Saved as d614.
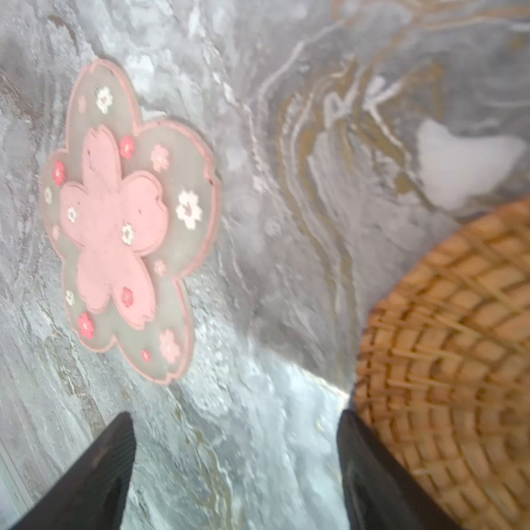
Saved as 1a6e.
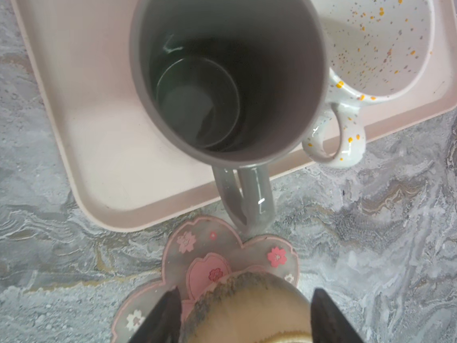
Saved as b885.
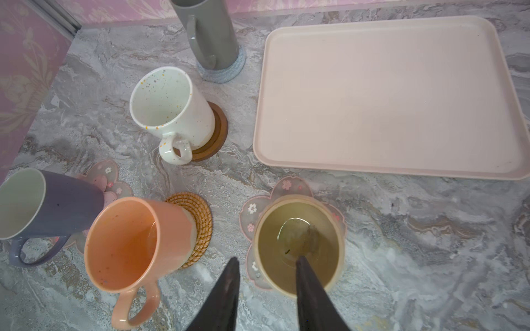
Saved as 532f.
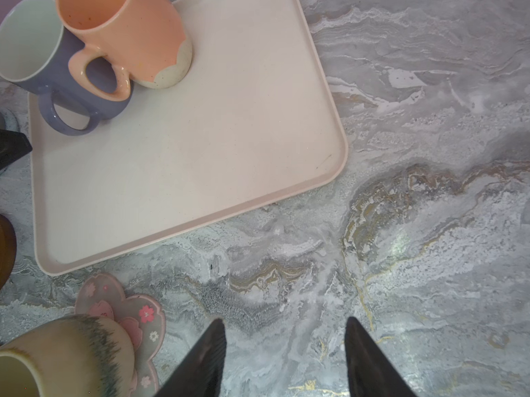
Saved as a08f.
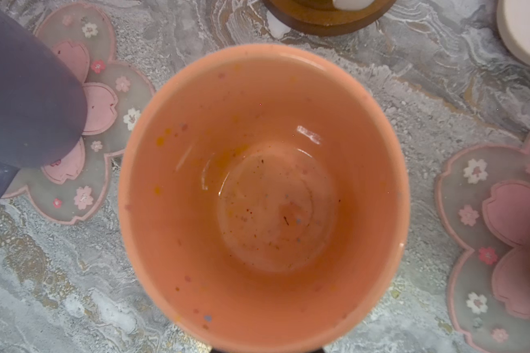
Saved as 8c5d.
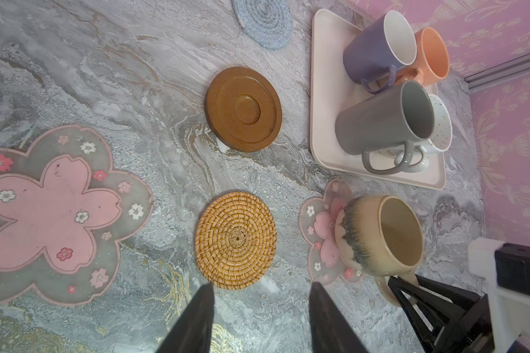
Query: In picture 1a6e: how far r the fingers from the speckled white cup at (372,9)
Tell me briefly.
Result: I estimate 19.6cm.
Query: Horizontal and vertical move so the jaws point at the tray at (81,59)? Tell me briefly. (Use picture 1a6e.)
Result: Move the gripper 11.1cm left and 5.6cm up.
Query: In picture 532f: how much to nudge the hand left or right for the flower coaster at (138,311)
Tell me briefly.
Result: Approximately 15.6cm left.
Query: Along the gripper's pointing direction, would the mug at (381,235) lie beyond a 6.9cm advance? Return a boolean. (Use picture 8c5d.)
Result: True
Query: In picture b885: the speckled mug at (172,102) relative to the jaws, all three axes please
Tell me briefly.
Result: The speckled mug at (172,102) is 15.3cm left, 2.9cm up and 25.6cm forward.
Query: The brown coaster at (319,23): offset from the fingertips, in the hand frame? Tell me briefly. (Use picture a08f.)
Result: 3.8cm right, 10.2cm up and 14.4cm forward, gripper frame.
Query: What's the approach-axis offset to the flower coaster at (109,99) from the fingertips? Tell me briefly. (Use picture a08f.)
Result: It's 14.9cm.
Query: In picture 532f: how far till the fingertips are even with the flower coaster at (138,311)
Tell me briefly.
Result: 11.3cm from the fingertips.
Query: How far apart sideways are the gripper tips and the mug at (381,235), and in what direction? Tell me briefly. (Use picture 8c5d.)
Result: Approximately 14.5cm right.
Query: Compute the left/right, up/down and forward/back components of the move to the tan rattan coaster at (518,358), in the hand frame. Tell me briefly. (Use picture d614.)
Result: Should be 6.3cm right, 4.0cm up and 1.3cm back.
